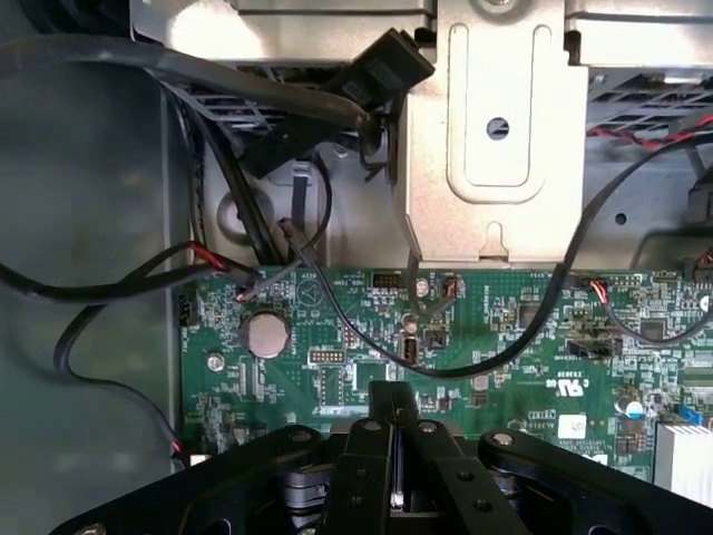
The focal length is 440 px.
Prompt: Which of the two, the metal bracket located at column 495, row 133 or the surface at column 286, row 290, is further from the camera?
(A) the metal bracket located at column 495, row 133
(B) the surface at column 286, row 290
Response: B

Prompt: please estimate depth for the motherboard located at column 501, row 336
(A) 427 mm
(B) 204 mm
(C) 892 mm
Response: B

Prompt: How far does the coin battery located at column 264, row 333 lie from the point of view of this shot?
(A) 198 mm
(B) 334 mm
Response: A

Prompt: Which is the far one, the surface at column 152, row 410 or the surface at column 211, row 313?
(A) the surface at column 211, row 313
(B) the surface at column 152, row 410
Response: A

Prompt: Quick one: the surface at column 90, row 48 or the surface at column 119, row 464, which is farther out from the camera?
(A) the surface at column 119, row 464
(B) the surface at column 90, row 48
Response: A

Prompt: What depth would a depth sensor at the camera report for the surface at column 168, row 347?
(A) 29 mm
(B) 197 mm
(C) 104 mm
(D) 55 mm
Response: B

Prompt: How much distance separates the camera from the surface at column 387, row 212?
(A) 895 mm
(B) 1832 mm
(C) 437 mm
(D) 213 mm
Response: D

